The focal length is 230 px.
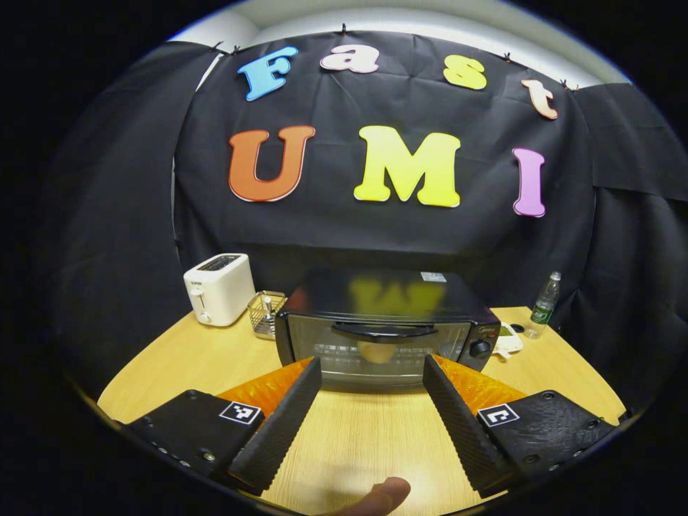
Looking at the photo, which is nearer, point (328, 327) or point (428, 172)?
point (328, 327)

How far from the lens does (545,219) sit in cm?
56.7

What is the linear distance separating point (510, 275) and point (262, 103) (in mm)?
1117

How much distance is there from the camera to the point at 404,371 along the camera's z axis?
0.307 m

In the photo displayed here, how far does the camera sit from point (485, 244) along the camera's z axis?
0.627 metres

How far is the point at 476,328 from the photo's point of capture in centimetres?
25.6

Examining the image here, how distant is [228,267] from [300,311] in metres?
0.327

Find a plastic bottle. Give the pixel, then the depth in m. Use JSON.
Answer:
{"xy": [543, 304], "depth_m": 0.383}

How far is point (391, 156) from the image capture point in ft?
1.993

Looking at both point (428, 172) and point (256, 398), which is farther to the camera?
point (428, 172)

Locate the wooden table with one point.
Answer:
[367,437]

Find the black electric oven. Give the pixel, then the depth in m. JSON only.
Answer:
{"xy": [385, 330], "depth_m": 0.263}

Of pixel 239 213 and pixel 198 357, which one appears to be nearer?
pixel 198 357

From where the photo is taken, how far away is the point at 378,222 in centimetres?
64.9

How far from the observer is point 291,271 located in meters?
0.705

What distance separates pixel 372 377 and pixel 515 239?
666 mm

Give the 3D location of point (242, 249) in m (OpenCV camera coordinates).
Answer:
(-0.337, -0.032, 0.704)

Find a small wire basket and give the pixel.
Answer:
(266,314)

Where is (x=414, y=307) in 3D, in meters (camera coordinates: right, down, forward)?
(0.099, 0.079, 0.306)

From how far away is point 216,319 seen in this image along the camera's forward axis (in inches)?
18.85

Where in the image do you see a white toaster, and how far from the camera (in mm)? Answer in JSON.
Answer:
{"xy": [218, 288], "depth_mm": 467}

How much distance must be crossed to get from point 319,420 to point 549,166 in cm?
105.5
